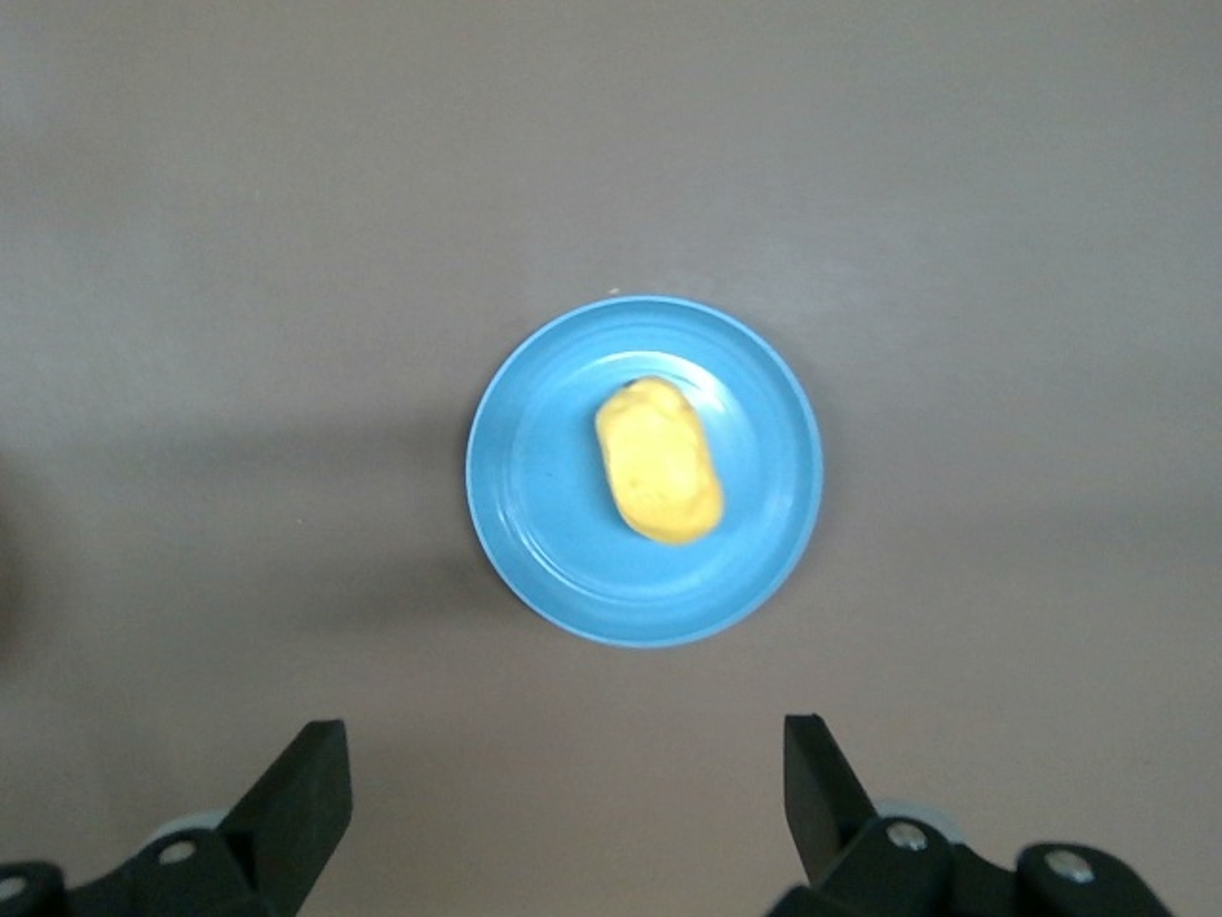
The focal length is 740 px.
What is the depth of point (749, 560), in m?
0.425
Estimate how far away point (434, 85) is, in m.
0.404
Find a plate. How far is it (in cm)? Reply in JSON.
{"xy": [545, 545], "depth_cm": 42.8}
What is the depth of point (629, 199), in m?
0.412
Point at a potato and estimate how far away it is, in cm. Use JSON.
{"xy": [659, 459], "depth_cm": 38.0}
